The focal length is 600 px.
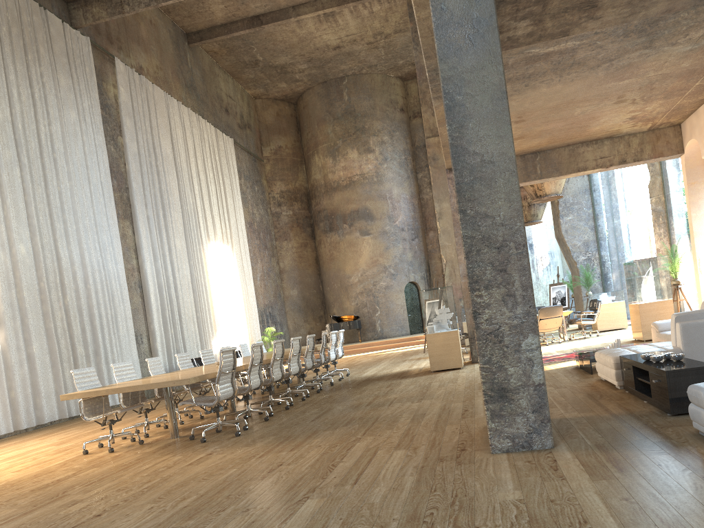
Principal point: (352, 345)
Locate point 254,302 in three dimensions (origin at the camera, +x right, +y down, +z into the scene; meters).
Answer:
(-3.65, -1.64, 22.70)

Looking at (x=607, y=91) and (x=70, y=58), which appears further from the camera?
(x=70, y=58)

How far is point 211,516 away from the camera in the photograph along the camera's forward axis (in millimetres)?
3822

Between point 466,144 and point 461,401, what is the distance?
3.60m

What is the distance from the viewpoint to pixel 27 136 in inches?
463

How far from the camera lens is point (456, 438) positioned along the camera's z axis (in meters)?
5.10

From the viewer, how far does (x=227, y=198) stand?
2153 cm

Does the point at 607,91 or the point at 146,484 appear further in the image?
the point at 607,91

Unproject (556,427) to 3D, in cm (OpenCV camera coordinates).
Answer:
(168, 68, 498)

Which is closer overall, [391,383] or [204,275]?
[391,383]

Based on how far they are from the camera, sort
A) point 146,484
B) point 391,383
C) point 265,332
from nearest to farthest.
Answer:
1. point 146,484
2. point 391,383
3. point 265,332

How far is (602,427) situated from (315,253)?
24012 mm

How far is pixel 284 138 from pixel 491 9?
24.3 m

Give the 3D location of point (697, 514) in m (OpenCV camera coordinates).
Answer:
(1.57, 0.77, 2.74)

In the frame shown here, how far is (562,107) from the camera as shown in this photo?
29.5 ft

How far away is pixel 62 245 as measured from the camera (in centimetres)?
1236

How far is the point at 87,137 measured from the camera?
13690 millimetres

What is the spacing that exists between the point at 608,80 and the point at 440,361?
206 inches

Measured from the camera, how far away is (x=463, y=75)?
4.29m

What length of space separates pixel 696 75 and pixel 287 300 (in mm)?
20079

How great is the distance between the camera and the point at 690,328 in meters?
6.23

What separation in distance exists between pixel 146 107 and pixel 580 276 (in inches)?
515

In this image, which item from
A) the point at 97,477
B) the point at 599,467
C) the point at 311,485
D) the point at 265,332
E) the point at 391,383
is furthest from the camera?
the point at 265,332
